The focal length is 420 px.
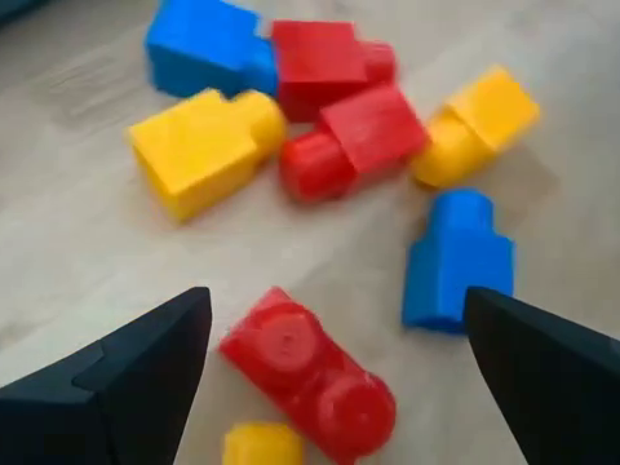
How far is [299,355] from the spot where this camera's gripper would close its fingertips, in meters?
0.035

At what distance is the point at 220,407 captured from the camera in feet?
0.511

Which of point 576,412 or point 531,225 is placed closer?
point 576,412

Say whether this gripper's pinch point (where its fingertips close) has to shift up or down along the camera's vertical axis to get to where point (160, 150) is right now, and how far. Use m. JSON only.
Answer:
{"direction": "up", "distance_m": 0.049}

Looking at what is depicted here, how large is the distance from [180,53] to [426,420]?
0.580 ft

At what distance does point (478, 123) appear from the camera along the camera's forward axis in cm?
18.2

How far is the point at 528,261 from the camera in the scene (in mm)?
205

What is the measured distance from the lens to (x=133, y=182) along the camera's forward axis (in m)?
0.172

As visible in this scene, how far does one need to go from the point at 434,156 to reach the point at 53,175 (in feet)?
0.520

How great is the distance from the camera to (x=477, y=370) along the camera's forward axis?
18.3cm

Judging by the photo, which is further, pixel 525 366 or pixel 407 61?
pixel 407 61

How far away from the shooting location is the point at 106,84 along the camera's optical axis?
0.597ft

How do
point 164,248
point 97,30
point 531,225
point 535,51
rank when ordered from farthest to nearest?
point 535,51 → point 531,225 → point 97,30 → point 164,248

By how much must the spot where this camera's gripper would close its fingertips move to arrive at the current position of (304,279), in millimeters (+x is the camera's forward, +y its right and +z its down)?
(67, -9, 0)

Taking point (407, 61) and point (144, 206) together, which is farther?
point (407, 61)

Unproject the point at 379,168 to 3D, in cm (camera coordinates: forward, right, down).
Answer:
(16.7, 2.7, -2.5)

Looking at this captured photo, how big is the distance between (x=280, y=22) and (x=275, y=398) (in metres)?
0.147

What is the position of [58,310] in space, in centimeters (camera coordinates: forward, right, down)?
(15.2, -9.4, 2.9)

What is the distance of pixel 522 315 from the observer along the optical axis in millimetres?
86

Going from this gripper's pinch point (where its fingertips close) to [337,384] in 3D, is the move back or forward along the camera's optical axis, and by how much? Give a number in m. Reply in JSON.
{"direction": "forward", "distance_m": 0.029}

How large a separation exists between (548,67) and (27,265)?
282 millimetres

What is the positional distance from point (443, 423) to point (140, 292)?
134 millimetres

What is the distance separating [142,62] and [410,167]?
132mm

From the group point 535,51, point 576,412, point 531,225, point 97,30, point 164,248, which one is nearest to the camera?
point 576,412

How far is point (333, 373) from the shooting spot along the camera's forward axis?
0.461 feet

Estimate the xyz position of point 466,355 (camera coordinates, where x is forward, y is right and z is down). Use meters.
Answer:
(0.184, 0.068, 0.054)

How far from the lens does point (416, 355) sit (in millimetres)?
179
